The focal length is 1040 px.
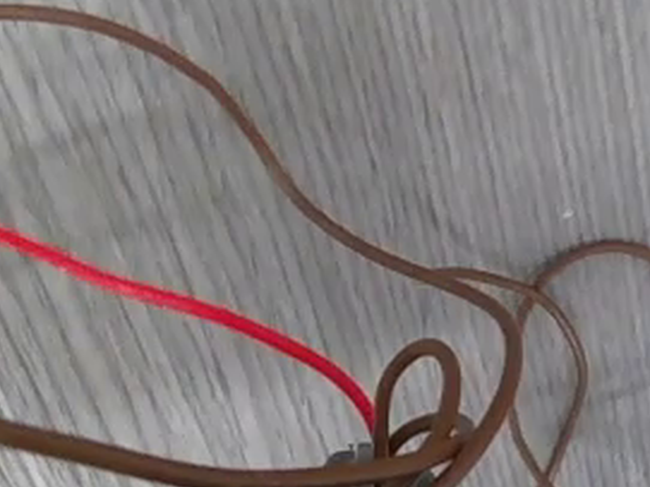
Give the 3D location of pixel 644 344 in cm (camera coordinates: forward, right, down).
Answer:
(19.3, 6.1, 1.9)

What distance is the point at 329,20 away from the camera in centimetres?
16.3

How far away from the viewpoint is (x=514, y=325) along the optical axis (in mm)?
185

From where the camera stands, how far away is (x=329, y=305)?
0.181 metres

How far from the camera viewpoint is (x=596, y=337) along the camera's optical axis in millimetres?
191

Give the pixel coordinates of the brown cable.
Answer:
(1, 15)

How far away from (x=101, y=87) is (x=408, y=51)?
0.047m

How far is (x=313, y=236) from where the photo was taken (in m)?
0.176

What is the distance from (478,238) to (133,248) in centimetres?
5.8

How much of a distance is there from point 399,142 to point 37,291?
0.209ft

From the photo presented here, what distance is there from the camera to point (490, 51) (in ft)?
0.552

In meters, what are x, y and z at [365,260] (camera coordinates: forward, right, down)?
(0.178, 0.007, 0.003)

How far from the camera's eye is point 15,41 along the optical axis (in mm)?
158

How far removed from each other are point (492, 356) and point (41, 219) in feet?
0.268

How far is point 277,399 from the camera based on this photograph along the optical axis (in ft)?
0.610
